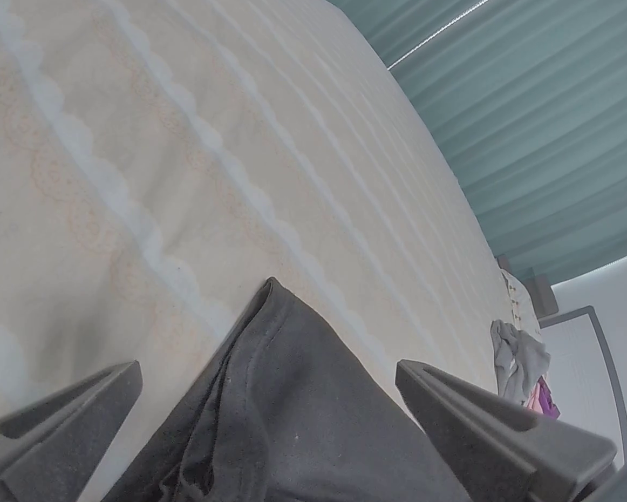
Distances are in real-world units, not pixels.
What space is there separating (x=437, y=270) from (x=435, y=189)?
0.305 metres

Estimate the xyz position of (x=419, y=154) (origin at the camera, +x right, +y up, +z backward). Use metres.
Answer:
(0.267, 0.234, -0.658)

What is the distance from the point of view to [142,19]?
137 mm

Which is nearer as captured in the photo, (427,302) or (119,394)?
(119,394)

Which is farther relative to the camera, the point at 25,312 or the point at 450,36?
the point at 450,36

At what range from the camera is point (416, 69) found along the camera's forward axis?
1.275 metres

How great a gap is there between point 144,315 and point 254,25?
33.6cm

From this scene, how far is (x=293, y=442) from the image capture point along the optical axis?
0.359 ft

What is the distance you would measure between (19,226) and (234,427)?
110 millimetres

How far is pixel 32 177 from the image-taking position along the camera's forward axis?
0.073m

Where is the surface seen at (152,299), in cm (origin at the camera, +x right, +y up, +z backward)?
(-6.6, -2.1, -10.3)

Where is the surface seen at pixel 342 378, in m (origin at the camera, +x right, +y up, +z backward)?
(0.017, -0.069, -0.147)

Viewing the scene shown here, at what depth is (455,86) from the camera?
4.115ft

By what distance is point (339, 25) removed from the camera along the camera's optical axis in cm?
72.9

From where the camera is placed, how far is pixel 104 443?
5.8 cm

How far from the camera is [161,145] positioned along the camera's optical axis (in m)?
0.125

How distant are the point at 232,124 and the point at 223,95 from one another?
0.028m

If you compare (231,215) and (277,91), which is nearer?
(231,215)

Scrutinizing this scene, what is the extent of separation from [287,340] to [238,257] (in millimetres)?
50

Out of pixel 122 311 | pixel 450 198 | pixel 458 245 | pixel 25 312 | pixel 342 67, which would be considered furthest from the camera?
pixel 450 198

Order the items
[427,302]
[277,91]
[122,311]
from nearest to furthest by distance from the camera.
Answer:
[122,311], [277,91], [427,302]

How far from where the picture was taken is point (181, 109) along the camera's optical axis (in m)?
0.143

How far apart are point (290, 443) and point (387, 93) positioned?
2.708ft
